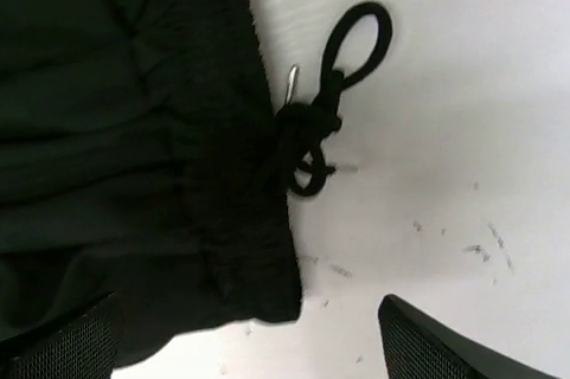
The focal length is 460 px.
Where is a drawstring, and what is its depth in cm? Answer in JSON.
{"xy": [305, 124], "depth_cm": 16.9}
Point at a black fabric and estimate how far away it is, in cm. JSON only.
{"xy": [83, 129], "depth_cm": 16.5}
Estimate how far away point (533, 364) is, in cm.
28.3
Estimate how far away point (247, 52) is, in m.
0.153
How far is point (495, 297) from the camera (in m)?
0.248
